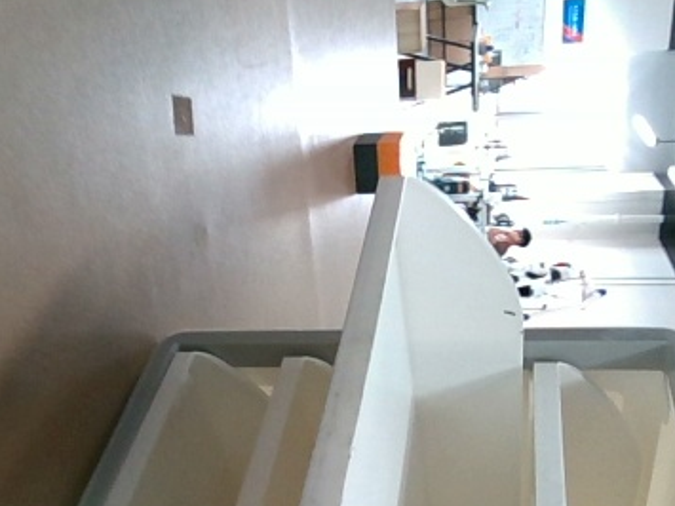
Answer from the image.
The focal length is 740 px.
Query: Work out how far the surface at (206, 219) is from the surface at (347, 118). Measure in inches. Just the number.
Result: 21.5
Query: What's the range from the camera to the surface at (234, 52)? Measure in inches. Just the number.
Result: 22.9
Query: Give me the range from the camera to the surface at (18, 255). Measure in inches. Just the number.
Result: 12.2
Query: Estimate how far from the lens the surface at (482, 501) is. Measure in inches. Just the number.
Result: 14.7
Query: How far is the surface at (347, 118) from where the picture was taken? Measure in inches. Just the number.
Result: 40.4
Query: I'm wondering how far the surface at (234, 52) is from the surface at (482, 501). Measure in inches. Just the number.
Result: 15.1
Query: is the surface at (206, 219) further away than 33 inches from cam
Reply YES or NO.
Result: NO
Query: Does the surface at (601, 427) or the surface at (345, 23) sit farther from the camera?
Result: surface at (345, 23)
